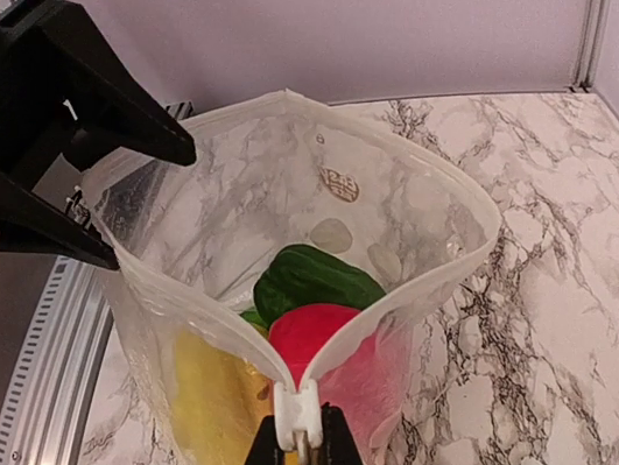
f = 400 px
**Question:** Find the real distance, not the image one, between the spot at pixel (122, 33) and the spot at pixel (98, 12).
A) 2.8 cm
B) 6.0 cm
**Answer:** B

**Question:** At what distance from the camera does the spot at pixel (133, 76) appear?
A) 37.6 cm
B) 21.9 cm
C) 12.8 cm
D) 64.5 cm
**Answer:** D

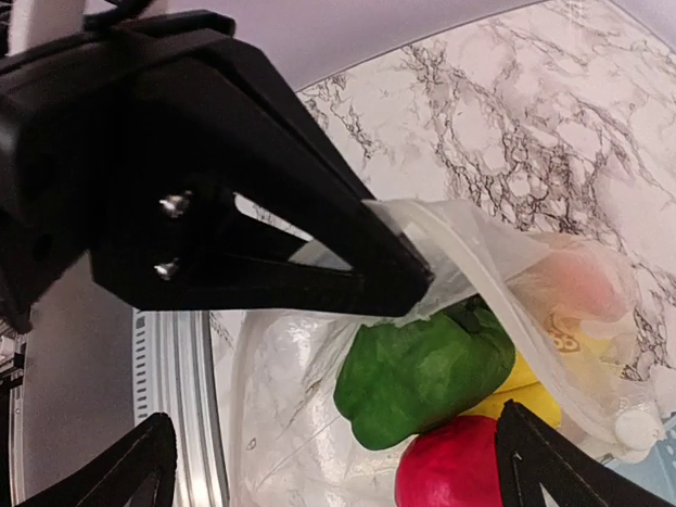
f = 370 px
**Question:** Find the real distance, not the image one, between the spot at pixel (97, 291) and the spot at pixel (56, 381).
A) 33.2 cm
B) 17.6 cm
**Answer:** B

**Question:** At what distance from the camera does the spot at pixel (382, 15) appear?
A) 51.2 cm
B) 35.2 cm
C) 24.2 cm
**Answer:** A

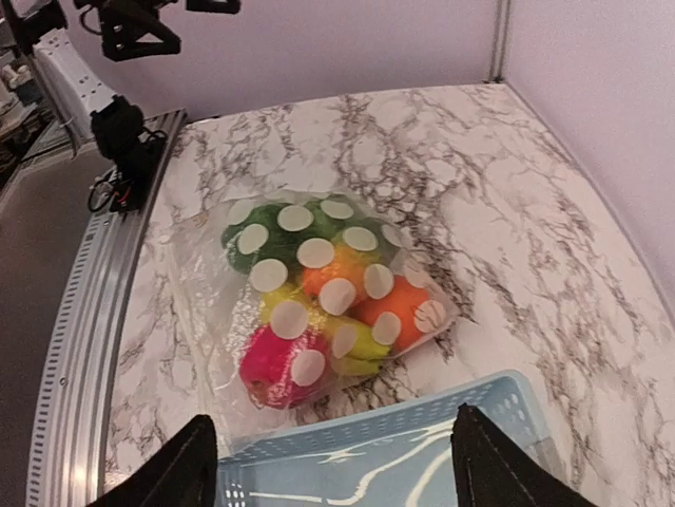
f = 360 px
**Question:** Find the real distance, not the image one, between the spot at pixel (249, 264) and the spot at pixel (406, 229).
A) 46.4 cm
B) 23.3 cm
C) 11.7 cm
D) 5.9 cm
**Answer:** B

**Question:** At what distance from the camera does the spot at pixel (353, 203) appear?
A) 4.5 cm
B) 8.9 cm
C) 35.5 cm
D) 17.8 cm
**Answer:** C

